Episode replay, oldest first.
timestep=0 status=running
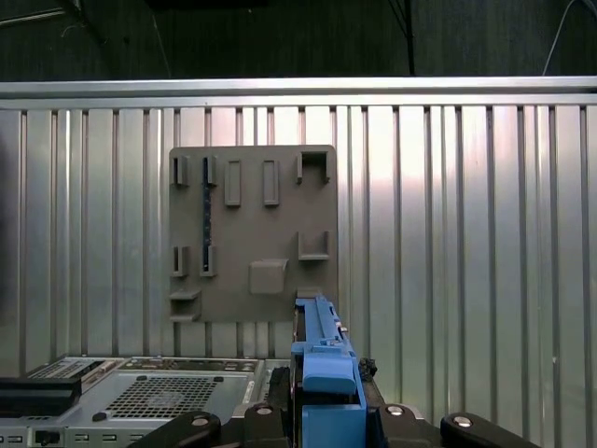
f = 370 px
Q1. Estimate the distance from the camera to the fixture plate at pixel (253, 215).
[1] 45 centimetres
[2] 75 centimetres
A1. 1

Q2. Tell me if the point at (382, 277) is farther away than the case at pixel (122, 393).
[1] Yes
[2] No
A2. 1

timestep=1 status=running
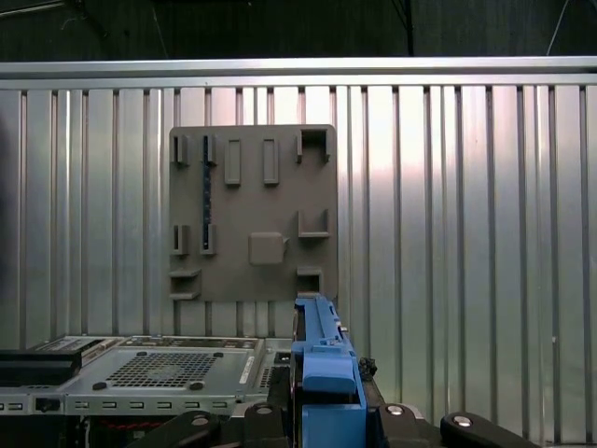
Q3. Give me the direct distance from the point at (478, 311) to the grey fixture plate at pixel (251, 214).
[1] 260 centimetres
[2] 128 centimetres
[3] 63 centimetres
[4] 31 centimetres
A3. 4

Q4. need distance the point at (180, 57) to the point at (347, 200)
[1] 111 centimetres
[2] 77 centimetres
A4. 1

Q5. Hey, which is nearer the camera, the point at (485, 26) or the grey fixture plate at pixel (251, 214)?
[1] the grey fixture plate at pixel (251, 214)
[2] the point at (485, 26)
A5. 1

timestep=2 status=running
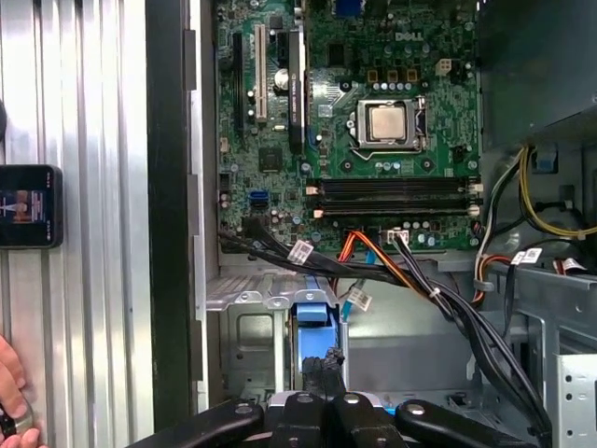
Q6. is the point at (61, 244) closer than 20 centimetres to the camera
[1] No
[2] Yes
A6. 1

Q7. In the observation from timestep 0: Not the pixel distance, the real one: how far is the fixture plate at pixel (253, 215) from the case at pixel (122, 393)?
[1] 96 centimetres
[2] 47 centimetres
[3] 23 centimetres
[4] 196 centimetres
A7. 3

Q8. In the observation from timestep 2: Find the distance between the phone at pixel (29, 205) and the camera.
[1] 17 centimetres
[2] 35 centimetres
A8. 2

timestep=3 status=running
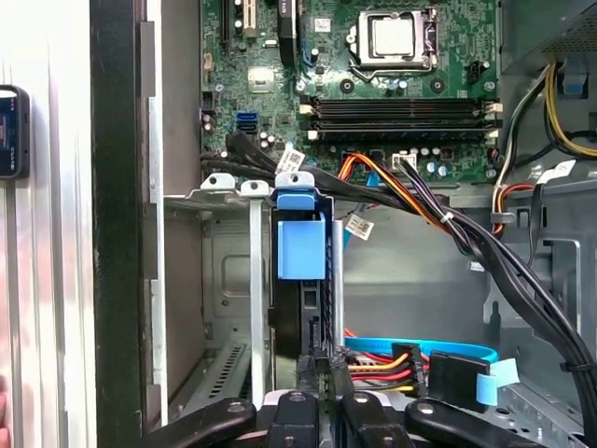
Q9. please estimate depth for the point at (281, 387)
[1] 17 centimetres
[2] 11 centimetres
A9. 1

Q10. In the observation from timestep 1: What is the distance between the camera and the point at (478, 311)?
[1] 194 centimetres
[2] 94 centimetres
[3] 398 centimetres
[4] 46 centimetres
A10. 4

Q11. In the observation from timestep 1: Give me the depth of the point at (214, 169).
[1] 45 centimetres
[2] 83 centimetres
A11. 1

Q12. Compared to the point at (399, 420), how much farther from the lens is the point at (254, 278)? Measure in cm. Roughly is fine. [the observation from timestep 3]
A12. 7 centimetres

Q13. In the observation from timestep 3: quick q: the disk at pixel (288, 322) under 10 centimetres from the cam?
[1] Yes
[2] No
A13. 2

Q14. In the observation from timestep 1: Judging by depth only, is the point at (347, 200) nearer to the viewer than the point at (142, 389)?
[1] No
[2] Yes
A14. 1

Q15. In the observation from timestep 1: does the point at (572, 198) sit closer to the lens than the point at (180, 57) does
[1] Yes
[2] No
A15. 1

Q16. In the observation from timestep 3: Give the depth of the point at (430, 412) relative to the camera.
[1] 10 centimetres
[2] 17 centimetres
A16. 1

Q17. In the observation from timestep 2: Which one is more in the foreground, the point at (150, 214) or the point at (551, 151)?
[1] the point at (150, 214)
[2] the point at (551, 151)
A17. 1

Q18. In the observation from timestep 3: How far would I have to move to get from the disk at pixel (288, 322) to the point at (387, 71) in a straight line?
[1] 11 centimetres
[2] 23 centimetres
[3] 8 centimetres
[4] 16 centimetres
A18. 2

